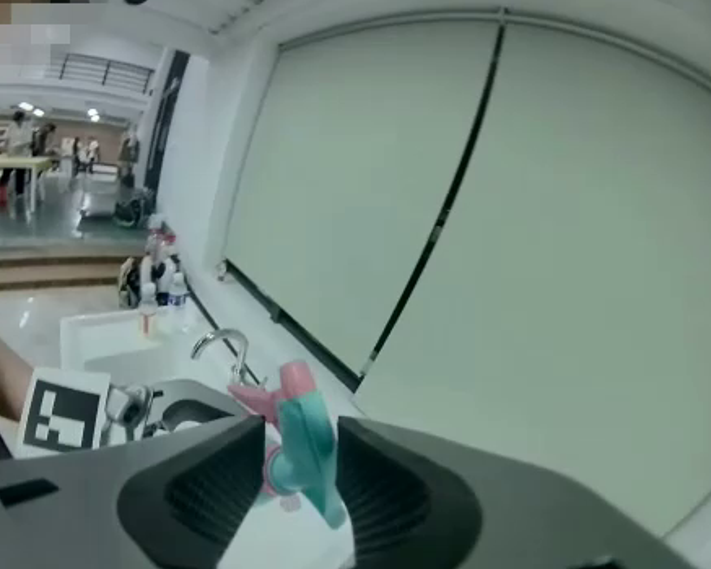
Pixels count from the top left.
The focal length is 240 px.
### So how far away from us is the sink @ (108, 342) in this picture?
0.53 m

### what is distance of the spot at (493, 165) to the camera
0.98 m

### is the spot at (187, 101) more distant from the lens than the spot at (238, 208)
yes

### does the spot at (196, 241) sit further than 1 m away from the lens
yes

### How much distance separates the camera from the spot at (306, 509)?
0.42 m

